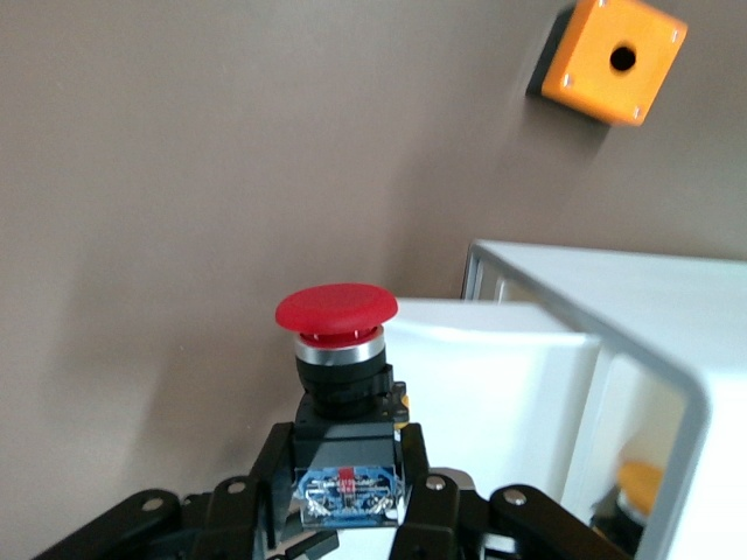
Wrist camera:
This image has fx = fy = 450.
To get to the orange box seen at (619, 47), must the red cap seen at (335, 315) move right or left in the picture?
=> right
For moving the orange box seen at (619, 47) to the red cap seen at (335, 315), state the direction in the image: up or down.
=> down
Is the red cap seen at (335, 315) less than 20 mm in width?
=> no
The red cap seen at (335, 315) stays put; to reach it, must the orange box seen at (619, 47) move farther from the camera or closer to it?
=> closer
